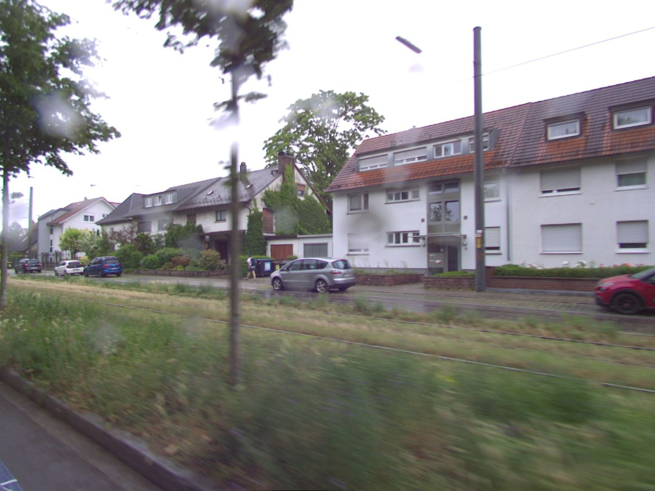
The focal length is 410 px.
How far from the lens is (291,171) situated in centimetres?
3872

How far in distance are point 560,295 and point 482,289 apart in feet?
9.31

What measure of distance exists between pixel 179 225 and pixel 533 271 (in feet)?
112

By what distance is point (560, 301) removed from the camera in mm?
16864

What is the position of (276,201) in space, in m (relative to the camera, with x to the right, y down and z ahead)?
(-4.72, -3.91, 37.16)

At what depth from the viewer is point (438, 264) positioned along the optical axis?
986 inches

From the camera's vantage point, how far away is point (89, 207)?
204 feet

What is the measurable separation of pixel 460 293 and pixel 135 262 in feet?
101

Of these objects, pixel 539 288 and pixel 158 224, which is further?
pixel 158 224

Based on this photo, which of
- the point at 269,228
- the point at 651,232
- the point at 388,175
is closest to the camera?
the point at 651,232

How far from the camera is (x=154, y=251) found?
39400 mm

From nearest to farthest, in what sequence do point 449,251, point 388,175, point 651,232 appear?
point 651,232 → point 449,251 → point 388,175

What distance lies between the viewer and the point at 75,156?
30.0 feet

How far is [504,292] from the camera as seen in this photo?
18.1 metres

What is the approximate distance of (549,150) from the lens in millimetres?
21857

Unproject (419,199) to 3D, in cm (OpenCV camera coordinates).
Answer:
(572, -277, 2611)

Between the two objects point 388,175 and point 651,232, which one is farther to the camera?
point 388,175

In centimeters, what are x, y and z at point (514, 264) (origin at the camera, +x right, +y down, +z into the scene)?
(991, 95, 2252)

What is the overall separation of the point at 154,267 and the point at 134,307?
2411 centimetres

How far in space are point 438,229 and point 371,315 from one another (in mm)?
14866

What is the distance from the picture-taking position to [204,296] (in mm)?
16293

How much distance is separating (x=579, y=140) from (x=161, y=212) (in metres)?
37.1

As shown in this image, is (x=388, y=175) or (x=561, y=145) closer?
(x=561, y=145)
